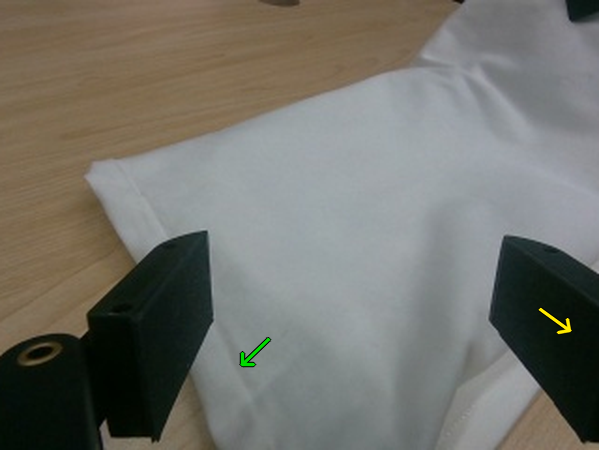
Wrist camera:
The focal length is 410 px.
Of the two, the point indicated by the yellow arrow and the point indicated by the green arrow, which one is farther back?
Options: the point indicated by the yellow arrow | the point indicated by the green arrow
the point indicated by the green arrow
